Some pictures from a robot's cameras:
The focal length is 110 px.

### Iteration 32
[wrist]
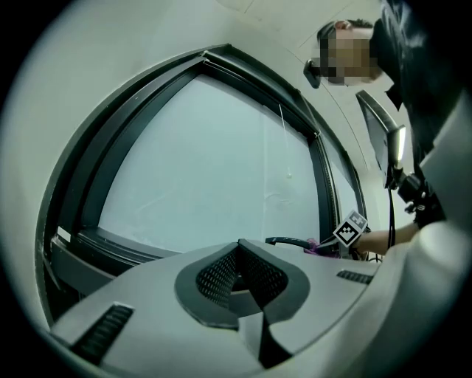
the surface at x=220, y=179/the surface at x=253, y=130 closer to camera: surface at x=220, y=179
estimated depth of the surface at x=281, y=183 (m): 0.412
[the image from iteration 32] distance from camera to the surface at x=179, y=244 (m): 0.207
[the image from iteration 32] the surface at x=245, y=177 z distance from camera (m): 0.339

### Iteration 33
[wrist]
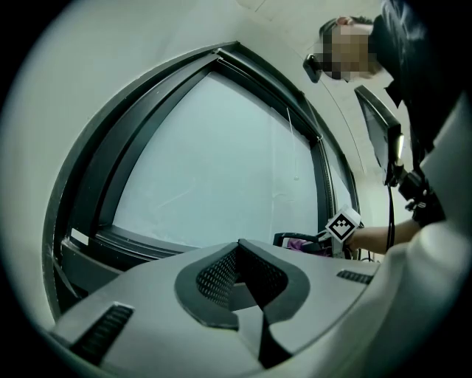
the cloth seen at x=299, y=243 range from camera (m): 0.332
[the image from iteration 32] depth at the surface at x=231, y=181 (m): 0.311
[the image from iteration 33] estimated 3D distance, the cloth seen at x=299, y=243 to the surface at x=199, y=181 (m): 0.381
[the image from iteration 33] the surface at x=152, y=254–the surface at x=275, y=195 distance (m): 0.388
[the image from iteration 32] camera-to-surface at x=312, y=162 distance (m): 0.613
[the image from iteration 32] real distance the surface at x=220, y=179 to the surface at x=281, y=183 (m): 0.248
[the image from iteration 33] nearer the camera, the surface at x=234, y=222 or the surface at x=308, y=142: surface at x=234, y=222
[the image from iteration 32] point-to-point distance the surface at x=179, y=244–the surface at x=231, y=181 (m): 0.204
